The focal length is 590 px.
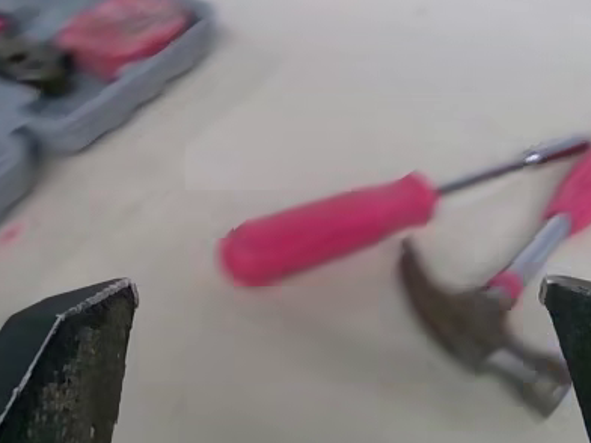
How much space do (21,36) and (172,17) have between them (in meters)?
0.075

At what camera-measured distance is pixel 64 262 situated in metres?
0.213

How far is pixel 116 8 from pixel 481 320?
23.9 cm

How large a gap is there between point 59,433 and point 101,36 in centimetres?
25.7

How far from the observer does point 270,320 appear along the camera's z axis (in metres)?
0.197

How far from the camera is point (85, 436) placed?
0.073 metres

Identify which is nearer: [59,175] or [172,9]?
[59,175]

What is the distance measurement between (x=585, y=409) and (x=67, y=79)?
10.11 inches

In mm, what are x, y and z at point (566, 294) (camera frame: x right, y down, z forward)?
(43, 12, 94)

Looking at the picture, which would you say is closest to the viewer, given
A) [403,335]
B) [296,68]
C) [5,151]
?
[403,335]

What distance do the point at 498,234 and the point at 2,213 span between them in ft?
0.624

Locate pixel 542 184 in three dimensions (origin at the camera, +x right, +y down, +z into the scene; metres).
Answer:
(0.100, -0.015, 0.242)

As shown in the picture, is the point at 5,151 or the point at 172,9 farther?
the point at 172,9

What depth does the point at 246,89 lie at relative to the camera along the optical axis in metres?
0.291

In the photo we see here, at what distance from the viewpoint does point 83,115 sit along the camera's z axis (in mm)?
249

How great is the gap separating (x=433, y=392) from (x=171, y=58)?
194 mm

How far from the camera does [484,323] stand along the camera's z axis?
0.193 m

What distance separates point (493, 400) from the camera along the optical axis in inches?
6.86

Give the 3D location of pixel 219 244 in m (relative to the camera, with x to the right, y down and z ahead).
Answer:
(-0.028, 0.009, 0.218)

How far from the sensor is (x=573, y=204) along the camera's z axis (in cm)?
22.7

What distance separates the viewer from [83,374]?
7.5 centimetres

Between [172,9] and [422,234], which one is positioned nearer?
[422,234]

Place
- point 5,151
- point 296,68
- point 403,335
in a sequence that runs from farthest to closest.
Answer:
point 296,68 > point 5,151 > point 403,335
